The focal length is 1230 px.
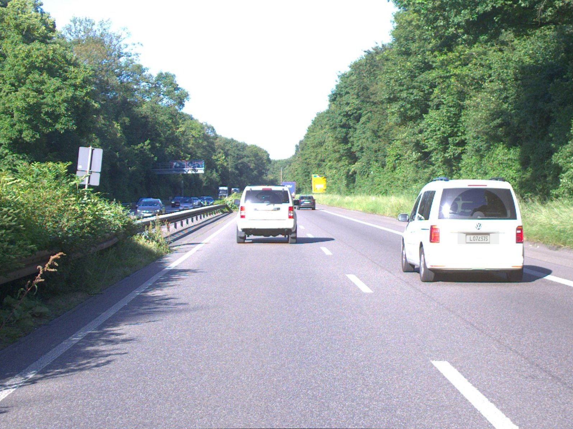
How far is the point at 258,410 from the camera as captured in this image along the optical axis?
27.9 ft

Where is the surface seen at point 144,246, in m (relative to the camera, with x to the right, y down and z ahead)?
(-3.28, 0.74, 28.40)

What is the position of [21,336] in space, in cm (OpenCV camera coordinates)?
(-269, 123, 1243)

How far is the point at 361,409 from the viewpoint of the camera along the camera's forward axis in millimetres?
8603

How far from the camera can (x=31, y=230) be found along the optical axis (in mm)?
14098

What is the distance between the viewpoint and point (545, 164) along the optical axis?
174ft

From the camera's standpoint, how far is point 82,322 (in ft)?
45.9

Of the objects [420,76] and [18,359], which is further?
[420,76]

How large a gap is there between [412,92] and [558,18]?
1384 inches

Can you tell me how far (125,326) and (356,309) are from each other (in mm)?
3416

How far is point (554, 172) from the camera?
53.0 meters

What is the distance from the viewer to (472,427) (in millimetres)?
8037

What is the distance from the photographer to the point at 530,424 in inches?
323

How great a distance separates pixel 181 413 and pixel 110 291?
9931 mm

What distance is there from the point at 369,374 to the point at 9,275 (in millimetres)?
5347

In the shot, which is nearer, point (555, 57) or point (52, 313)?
point (52, 313)

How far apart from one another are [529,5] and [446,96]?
38648mm

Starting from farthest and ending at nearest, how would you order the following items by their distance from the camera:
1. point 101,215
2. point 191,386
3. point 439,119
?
point 439,119, point 101,215, point 191,386

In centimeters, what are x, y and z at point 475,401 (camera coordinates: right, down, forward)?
(137, 135, 893)

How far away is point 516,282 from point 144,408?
508 inches

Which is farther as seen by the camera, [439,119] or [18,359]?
[439,119]

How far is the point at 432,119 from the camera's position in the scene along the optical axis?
7508 cm

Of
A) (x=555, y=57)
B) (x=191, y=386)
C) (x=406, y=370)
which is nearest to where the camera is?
(x=191, y=386)
